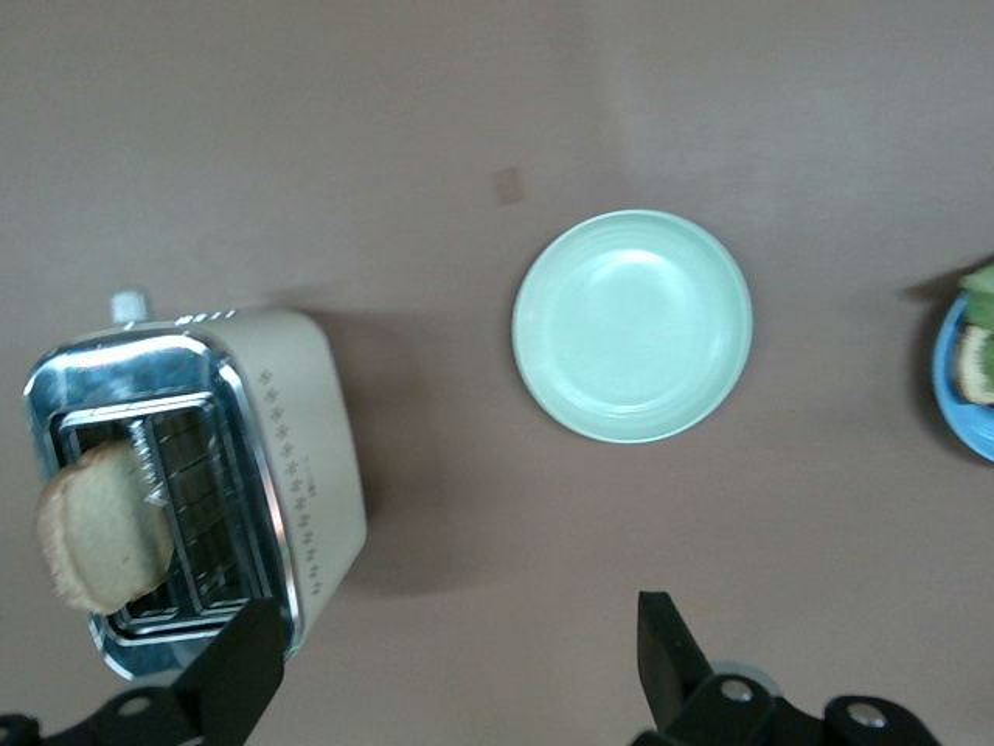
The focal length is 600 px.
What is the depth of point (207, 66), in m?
0.515
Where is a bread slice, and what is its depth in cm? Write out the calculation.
Location: (101, 530)
Opposite edges: (74, 463), (129, 600)
Size in the image = sqrt((129 - 74)^2 + (600 - 463)^2) = 148 px
True size ≈ 9.7 cm
Distance = focal length * true size / size in the image = 600 * 9.7 / 148 = 39.3 cm
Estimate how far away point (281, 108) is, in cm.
51.8
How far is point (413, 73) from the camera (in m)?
0.508
